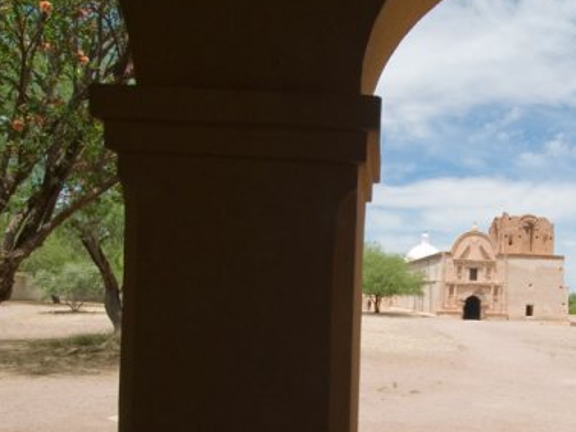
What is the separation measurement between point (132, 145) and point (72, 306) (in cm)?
4296

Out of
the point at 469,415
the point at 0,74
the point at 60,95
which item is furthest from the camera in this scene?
the point at 469,415

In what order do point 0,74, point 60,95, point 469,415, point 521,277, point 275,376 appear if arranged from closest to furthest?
point 275,376 → point 0,74 → point 60,95 → point 469,415 → point 521,277

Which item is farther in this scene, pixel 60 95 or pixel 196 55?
pixel 60 95

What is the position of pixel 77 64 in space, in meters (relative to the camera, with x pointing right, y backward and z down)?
(-1.98, -7.48, -1.43)

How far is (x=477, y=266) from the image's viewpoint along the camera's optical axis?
52232 mm

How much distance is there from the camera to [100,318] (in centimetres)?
3459

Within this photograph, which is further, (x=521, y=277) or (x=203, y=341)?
(x=521, y=277)

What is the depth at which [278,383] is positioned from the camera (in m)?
2.53

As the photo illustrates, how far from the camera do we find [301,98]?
262 cm

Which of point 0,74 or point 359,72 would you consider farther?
point 0,74

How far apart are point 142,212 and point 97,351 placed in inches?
727

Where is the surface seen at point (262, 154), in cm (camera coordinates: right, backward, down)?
(-8, -264, -22)

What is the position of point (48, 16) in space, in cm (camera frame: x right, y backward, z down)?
(-211, -713, -179)

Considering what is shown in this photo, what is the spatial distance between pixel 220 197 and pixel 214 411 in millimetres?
794

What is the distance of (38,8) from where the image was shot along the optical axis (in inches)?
279

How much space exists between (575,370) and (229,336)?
57.7 ft

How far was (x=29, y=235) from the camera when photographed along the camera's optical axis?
6.85m

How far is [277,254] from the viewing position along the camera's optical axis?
102 inches

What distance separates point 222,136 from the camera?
2.67 metres

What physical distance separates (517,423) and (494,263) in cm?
4327

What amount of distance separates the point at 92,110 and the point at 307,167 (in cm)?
80

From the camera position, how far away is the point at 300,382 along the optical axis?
99.2 inches
